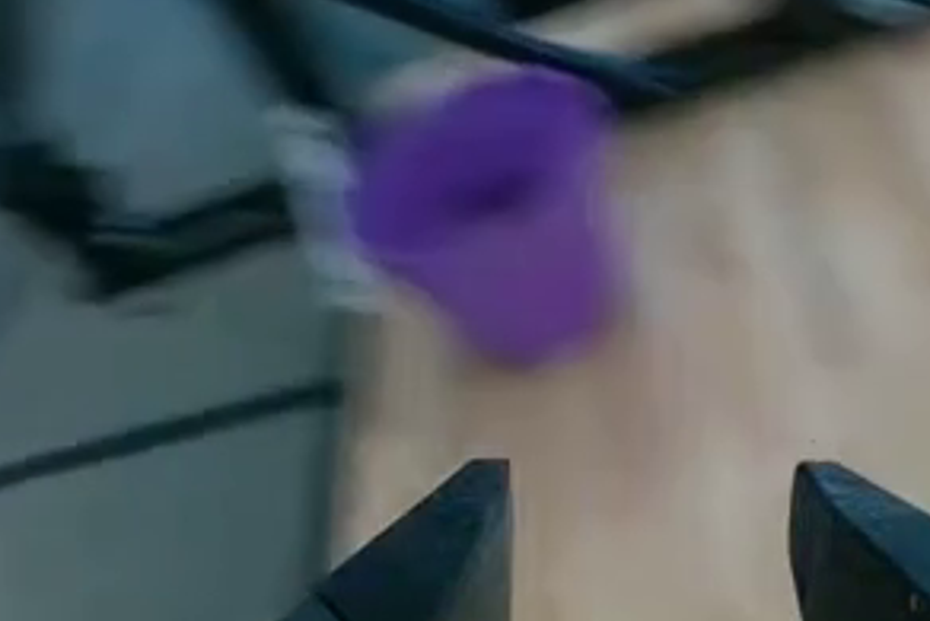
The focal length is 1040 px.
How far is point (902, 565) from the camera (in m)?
0.079
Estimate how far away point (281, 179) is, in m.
0.922
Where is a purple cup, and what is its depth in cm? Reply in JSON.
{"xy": [539, 304], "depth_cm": 60.0}
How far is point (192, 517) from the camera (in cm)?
205.4
